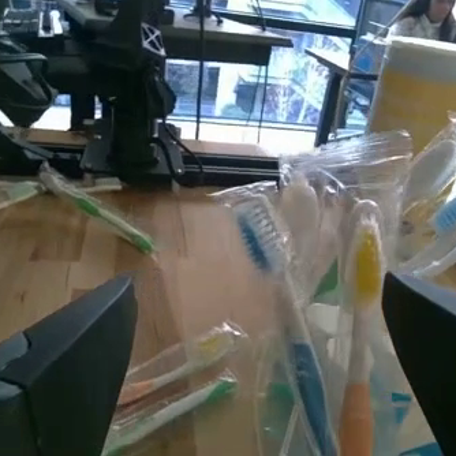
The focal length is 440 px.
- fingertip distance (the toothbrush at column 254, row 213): 6.6 cm
